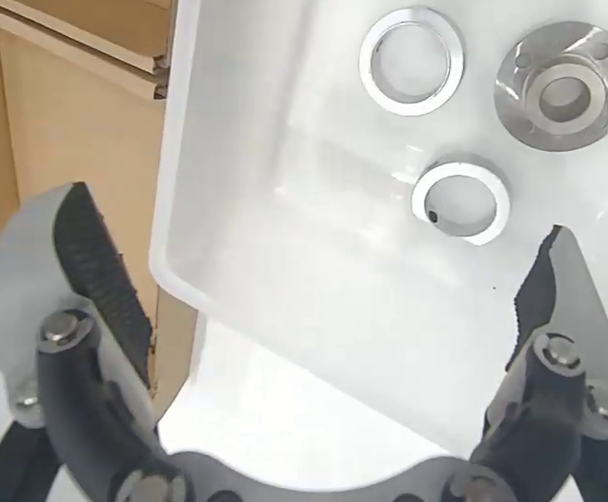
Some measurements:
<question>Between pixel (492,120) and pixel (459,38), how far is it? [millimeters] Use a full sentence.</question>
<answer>The estimated distance from pixel (492,120) to pixel (459,38) is 43 mm.</answer>
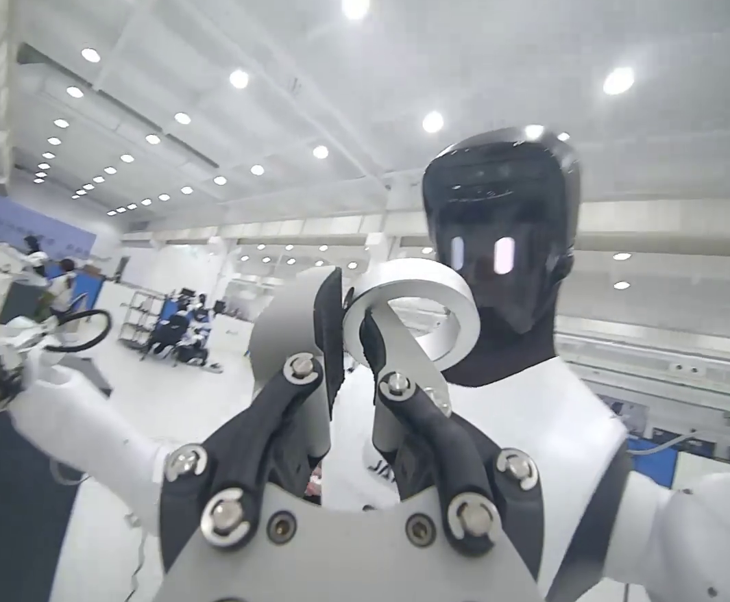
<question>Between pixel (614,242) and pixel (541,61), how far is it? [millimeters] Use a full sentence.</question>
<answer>The estimated distance from pixel (614,242) to pixel (541,61) is 3202 mm.</answer>
